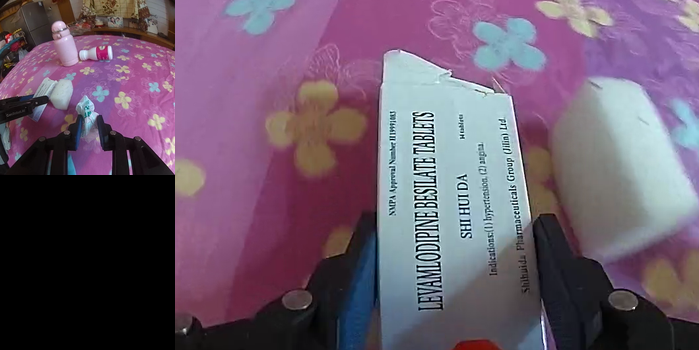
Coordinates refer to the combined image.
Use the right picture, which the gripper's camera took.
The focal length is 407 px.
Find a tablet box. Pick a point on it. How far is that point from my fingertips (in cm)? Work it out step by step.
Where the fingertips would meet: at (453, 226), depth ~ 13.1 cm
Tablet box: at (456, 222), depth ~ 11.0 cm
Forward = object depth - fingertip depth = 11.0 - 13.1 = -2.1 cm
Right of the fingertips ~ 0.1 cm
Down from the fingertips ~ -0.7 cm
Straight-line distance = sqrt(forward**2 + right**2 + down**2) = sqrt((-2.1)**2 + 0.1**2 + (-0.7)**2) = 2.2 cm
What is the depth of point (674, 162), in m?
0.126
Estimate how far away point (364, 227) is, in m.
0.108
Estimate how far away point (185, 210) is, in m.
0.126
